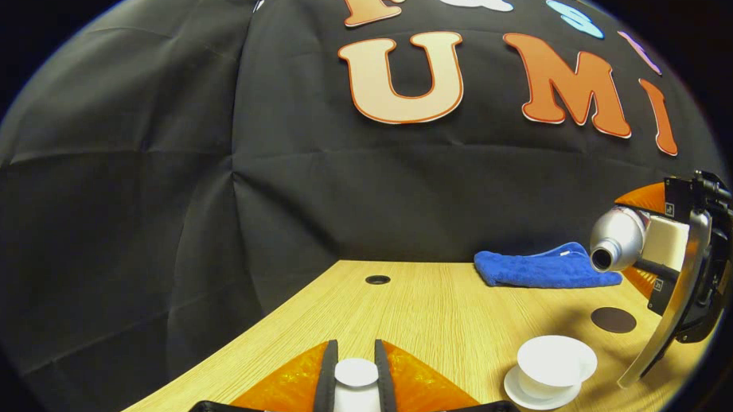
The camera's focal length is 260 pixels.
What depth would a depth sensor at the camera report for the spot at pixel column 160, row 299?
34.7 cm
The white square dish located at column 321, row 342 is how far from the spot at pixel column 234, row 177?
not in this picture
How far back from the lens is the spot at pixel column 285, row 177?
63.2 cm
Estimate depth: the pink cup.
no pink cup in this image
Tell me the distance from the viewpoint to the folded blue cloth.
45.1 cm
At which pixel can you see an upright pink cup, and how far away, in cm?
not in frame
